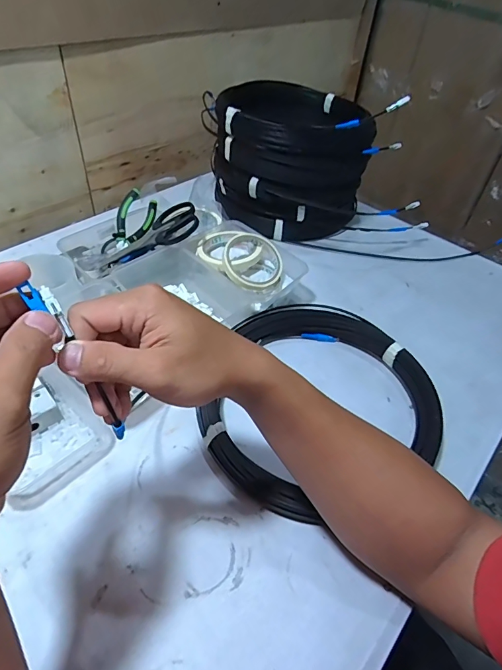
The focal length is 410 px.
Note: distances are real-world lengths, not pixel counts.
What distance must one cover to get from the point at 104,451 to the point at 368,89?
1373 mm

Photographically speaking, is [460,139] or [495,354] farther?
[460,139]

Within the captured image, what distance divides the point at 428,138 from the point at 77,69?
100.0 centimetres

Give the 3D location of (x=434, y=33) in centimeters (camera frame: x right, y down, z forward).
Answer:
(49.2, -80.7, 108.8)

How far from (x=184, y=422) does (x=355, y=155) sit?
0.502 m

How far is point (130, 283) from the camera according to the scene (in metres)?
0.654

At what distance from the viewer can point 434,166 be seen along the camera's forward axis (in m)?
1.268

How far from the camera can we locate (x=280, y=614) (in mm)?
357

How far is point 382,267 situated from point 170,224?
0.378 m

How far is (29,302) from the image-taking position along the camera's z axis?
227 mm

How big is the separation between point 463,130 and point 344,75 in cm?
42.2

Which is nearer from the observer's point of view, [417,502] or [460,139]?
[417,502]

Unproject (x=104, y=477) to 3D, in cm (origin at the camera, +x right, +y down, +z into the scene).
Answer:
(-15.6, 15.1, 43.3)

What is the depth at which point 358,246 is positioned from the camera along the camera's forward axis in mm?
759

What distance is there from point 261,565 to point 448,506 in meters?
0.179

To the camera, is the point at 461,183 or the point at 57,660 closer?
the point at 57,660

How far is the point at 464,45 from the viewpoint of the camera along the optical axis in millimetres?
1060

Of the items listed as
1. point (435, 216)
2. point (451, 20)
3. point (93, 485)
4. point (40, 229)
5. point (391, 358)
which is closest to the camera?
point (93, 485)

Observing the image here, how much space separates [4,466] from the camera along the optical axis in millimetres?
183

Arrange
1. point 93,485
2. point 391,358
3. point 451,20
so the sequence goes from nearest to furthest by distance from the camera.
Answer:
point 93,485 < point 391,358 < point 451,20

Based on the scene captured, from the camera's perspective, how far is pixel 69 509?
1.347 ft

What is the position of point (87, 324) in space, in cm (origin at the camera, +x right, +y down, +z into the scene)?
(-9.9, -0.6, 24.5)

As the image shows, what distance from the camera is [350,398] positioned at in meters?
0.539
